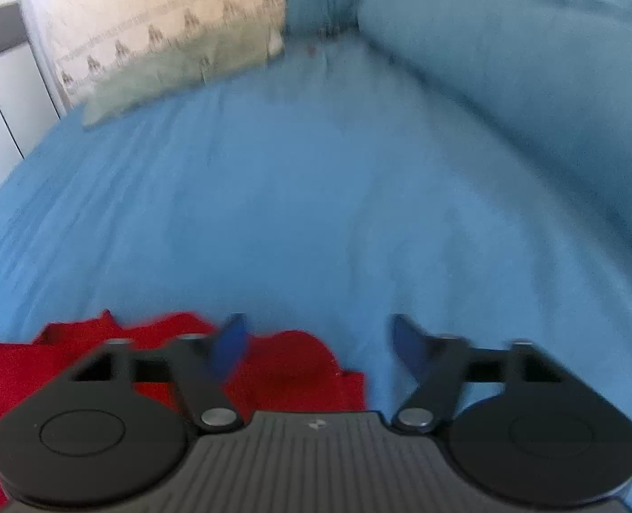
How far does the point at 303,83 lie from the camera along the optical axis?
1.864ft

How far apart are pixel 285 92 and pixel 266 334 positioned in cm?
48.8

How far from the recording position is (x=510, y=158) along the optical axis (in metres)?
0.27

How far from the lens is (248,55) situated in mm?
699

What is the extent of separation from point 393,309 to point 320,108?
35.8cm

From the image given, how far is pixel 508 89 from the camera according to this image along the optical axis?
0.27 meters

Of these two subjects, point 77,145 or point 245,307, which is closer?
point 245,307

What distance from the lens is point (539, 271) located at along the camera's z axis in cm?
18.1

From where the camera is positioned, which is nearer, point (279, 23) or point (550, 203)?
point (550, 203)

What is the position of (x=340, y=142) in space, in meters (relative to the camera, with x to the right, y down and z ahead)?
(0.028, -0.127, 0.357)

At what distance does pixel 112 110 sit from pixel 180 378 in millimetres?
928

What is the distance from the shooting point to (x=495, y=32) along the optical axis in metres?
0.27

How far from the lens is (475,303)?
0.18 meters

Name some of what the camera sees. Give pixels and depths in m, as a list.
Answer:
- bulky blue duvet (536, 77): 0.230 m

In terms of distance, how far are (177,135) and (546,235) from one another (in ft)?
1.79

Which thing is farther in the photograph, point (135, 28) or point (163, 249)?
point (135, 28)

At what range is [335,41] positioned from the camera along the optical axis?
809 mm

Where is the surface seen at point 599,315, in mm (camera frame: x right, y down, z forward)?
(172, 37, 146)
